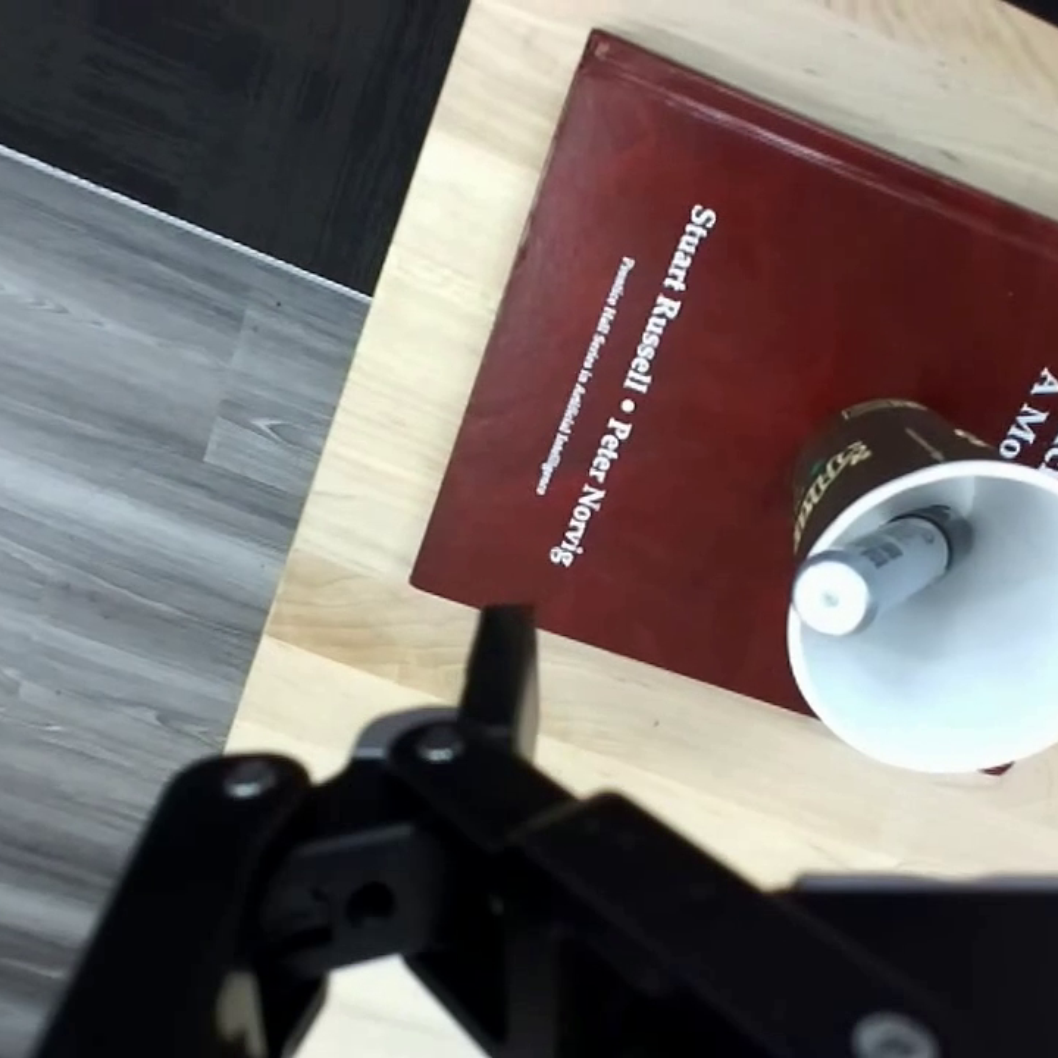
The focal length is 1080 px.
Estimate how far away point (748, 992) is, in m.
0.073
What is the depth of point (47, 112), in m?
1.170
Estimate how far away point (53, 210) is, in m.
1.211
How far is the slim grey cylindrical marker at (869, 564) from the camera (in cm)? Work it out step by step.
Physical span ≈ 1.9 cm
Edge pixels: (858, 537), (889, 609)
Span in pixels = sqrt((889 - 858)^2 + (609 - 537)^2) = 78 px
Depth = focal length * physical span / span in pixels = 1080 * 1.9 / 78 = 26.3 cm
